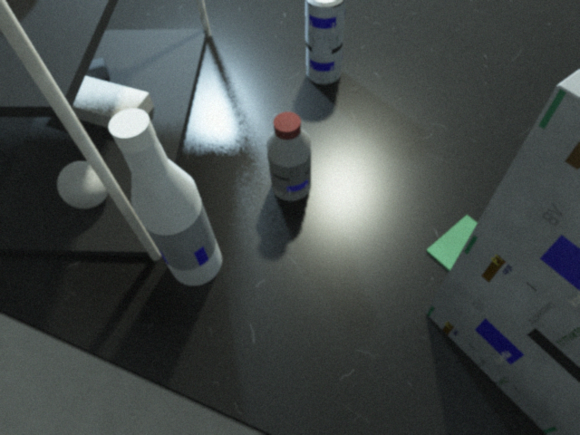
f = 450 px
Q: Of point (155,77) and the bottle at (289,158), which one is farther from the camera?
A: point (155,77)
Q: Of point (202,21) and the ball at (81,186), which one is farther from the camera?
A: point (202,21)
Q: Of point (494,266) and point (367,254), which one is farther from the camera?
A: point (367,254)
Q: Of point (538,323) and point (404,231), which one is farther from the camera?
A: point (404,231)
Q: In this photo, does point (307,141) lie less than 80 cm from the point the shot was taken from? True or false?
A: true
Q: Find the distance between point (155,77) and the bottle at (289,158). In centimeters, please. Number only.
A: 32
